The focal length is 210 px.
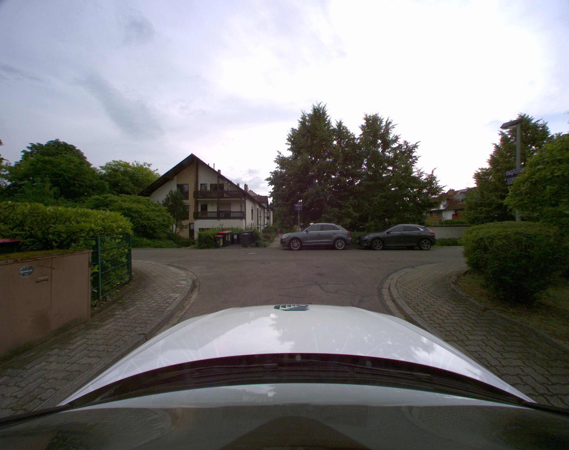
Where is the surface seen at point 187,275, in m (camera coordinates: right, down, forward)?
(-3.05, 1.53, 6.41)

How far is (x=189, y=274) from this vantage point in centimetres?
662

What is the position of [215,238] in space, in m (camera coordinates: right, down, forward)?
(-5.28, 1.07, 15.34)

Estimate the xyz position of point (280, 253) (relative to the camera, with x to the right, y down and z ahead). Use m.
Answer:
(-0.40, 1.50, 10.73)

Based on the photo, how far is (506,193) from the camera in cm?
283

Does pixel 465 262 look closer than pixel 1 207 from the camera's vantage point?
No

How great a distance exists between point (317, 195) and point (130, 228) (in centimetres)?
1188

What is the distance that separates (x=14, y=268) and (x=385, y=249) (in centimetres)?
1333

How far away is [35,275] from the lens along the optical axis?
99.1 inches

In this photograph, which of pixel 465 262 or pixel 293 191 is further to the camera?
pixel 293 191

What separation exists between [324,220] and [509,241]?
12.9 metres

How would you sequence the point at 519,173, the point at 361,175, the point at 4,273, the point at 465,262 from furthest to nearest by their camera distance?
1. the point at 361,175
2. the point at 465,262
3. the point at 519,173
4. the point at 4,273

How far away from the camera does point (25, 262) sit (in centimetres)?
242

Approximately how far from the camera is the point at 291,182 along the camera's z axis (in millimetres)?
18723

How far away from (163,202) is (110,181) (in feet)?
65.2

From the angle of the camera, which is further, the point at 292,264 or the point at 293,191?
the point at 293,191

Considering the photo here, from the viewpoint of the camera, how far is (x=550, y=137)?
263 centimetres

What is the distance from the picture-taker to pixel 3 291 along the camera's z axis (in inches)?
87.8

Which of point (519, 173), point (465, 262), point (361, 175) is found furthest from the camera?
point (361, 175)

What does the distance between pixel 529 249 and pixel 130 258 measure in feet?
25.7

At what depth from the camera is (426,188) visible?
668 inches

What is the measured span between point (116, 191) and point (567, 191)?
46633 millimetres

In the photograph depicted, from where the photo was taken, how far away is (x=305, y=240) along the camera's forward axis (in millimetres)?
12433
